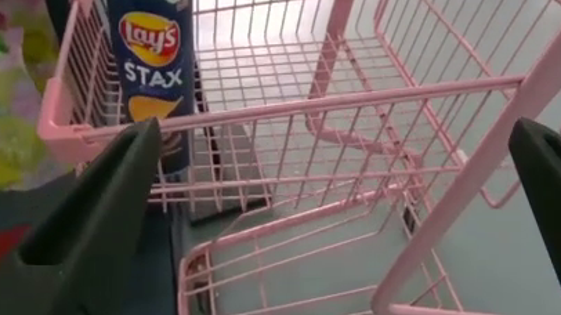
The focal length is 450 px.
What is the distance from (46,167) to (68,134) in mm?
281

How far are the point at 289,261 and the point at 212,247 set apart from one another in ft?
0.565

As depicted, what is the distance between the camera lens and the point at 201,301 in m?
0.911

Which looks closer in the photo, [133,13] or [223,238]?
[133,13]

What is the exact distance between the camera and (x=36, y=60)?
1.964 feet

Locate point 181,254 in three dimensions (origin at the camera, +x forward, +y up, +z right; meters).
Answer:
(1.023, -0.218, -0.221)

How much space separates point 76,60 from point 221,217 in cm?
69.0

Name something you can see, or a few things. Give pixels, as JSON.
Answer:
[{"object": "cart", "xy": [315, 80]}]

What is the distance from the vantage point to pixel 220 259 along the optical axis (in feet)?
3.308

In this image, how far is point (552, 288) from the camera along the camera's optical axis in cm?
97.6

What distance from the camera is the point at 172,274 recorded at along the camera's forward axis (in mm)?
939

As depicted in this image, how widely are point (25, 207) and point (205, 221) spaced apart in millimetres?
545

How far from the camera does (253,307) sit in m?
0.934

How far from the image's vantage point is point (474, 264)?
3.344 feet

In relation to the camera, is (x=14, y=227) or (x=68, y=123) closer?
(x=68, y=123)

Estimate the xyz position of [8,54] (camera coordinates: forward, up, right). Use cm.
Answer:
(49.3, 11.1, -29.2)

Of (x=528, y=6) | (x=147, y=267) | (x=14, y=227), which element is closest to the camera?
(x=14, y=227)

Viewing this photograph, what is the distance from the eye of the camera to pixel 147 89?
390 mm
